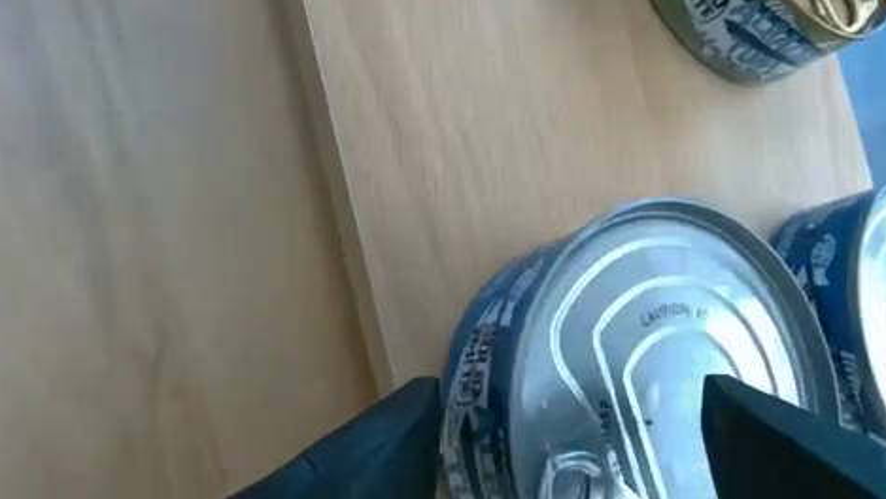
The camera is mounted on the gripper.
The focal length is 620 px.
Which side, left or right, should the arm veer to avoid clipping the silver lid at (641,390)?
Left.
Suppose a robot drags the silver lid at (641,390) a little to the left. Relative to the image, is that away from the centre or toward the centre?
Toward the centre.
